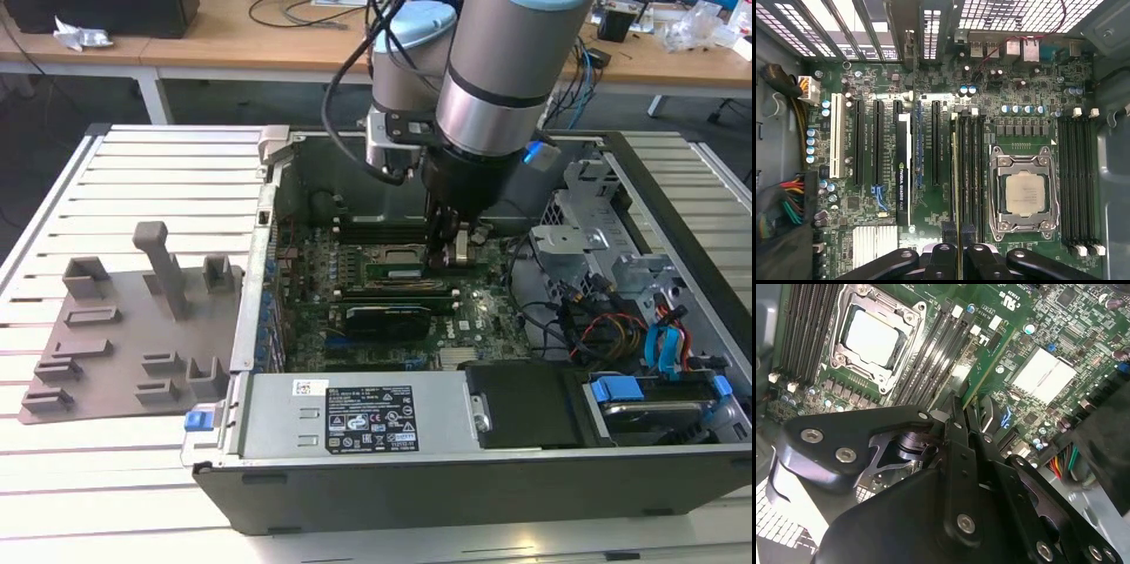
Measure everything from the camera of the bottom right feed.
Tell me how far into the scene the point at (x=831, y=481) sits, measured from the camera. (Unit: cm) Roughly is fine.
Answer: Its depth is about 7 centimetres.
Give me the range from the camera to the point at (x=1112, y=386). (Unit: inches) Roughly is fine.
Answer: The camera is 9 inches from the point at (x=1112, y=386).
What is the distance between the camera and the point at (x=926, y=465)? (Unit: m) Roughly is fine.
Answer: It's about 0.11 metres away.
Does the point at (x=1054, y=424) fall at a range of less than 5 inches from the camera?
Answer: Nope
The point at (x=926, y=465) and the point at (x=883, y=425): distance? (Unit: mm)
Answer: Approximately 31 millimetres.
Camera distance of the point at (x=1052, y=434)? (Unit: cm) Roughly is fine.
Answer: Estimated at 26 centimetres.
